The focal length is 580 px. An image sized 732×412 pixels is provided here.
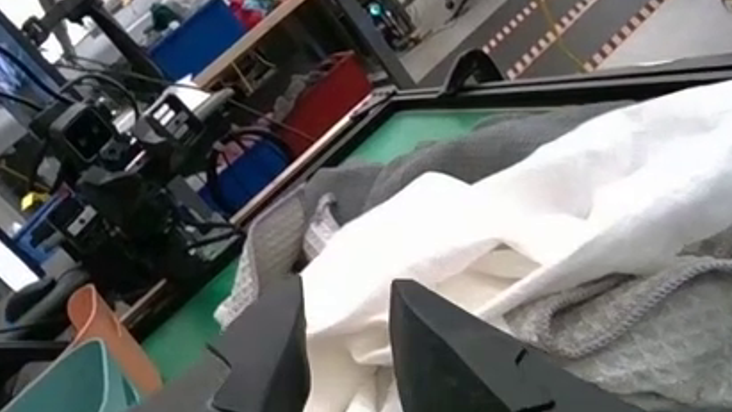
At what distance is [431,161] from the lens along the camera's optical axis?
0.375 meters

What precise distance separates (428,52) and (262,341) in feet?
15.121

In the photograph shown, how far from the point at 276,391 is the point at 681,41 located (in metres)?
2.673

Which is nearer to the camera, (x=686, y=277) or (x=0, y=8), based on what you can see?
(x=686, y=277)

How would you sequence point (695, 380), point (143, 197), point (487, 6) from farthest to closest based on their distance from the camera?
point (487, 6) → point (143, 197) → point (695, 380)

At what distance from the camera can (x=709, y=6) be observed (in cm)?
244.6

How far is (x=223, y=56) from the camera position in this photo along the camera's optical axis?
2.529m

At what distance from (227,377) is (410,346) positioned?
0.117ft

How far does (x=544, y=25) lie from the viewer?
338.8 cm

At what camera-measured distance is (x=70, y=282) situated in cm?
103.4

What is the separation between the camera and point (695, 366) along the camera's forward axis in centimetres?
20.2

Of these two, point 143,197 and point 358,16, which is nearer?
point 143,197

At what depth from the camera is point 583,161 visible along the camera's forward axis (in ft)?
0.854

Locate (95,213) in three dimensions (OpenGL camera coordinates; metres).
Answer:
(-0.275, -0.007, -0.556)

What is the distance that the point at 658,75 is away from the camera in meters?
0.438

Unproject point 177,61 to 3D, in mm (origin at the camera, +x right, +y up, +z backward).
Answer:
(-844, 644, -2487)

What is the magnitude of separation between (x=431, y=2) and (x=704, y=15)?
3252mm

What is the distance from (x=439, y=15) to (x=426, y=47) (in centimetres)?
67.1

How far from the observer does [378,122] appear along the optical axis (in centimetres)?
81.2

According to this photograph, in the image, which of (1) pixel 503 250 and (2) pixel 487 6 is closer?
(1) pixel 503 250

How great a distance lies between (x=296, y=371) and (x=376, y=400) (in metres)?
0.180

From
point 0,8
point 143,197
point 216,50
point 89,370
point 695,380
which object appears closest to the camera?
point 695,380

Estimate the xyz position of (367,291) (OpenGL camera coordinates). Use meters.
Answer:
(0.000, -0.037, -0.254)
